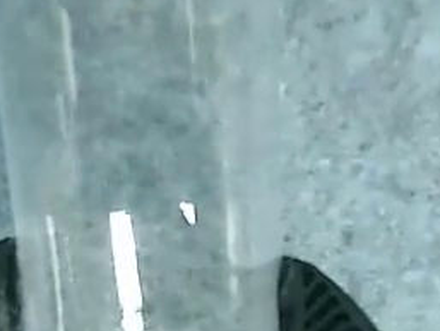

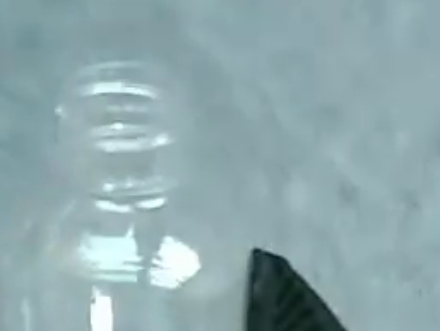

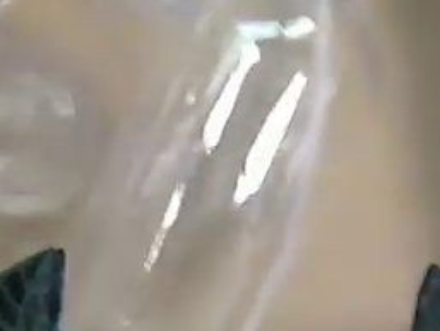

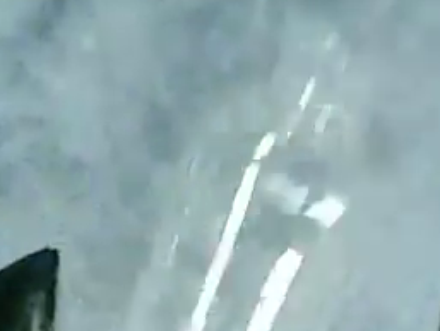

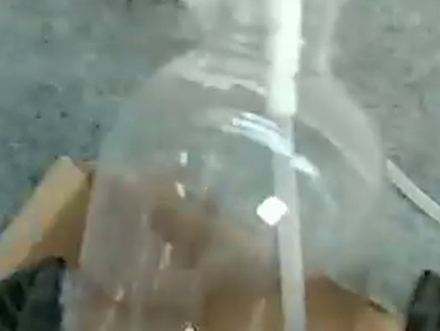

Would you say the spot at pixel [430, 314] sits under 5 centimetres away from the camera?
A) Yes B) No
B) No
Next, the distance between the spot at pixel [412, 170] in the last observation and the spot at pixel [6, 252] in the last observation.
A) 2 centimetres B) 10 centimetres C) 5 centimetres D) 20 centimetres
B) 10 centimetres
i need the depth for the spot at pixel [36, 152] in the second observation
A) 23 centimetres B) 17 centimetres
A) 23 centimetres
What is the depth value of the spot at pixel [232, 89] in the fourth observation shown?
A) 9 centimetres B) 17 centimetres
B) 17 centimetres
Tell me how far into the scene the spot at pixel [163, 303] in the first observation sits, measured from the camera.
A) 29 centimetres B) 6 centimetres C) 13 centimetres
C) 13 centimetres
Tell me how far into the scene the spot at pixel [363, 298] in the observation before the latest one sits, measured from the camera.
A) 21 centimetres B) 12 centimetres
A) 21 centimetres
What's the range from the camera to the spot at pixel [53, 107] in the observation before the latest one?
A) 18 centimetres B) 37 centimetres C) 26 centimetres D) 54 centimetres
A) 18 centimetres
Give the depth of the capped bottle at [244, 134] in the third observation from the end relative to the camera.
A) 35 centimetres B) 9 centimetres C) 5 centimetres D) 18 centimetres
D) 18 centimetres
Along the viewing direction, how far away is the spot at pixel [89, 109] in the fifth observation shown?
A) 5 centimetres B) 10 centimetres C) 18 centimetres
C) 18 centimetres
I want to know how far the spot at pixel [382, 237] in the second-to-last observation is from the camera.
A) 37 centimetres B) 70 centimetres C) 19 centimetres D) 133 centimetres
C) 19 centimetres
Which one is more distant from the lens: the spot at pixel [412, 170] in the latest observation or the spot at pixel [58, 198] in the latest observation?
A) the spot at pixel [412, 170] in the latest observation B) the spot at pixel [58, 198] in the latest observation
A) the spot at pixel [412, 170] in the latest observation
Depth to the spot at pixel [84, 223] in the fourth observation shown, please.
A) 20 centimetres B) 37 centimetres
A) 20 centimetres
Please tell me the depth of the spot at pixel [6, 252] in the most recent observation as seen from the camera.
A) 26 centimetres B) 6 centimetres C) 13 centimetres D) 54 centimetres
C) 13 centimetres
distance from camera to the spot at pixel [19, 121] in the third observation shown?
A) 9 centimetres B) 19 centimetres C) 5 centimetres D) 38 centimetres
B) 19 centimetres
